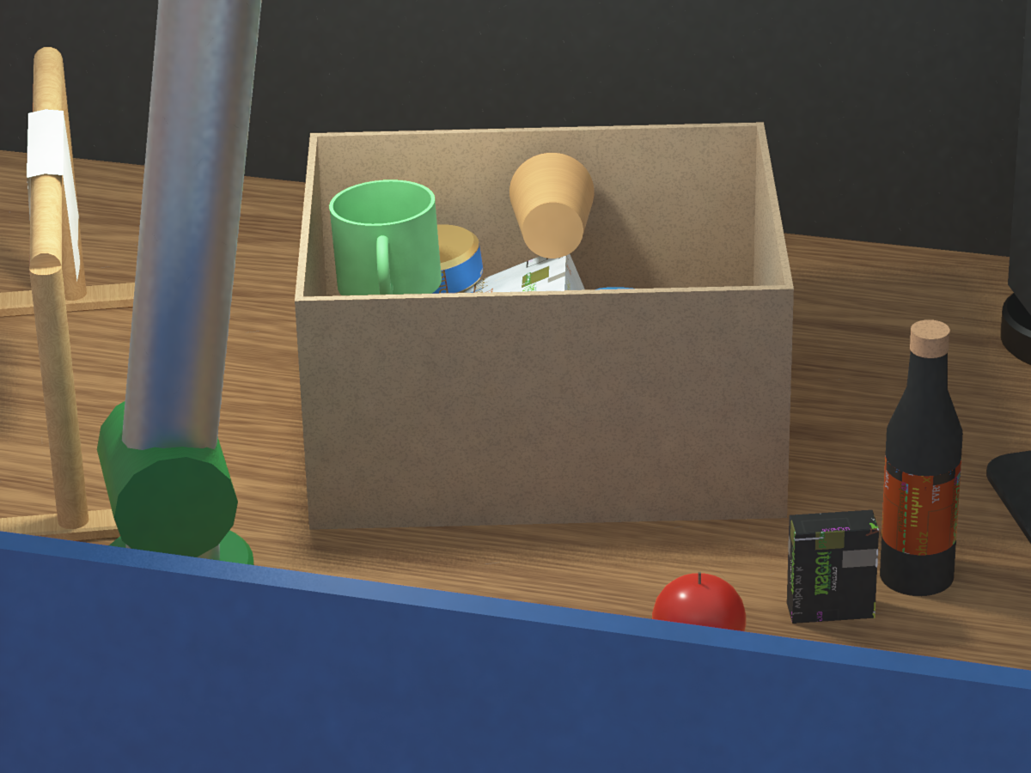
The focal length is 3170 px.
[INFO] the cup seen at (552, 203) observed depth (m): 2.71
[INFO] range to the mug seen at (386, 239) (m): 2.64
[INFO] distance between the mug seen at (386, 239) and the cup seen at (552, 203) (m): 0.16
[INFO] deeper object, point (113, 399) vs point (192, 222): point (113, 399)
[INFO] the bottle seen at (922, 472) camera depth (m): 2.50
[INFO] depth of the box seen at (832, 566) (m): 2.50
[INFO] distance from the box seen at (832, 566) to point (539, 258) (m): 0.43
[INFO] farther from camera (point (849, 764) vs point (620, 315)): point (620, 315)
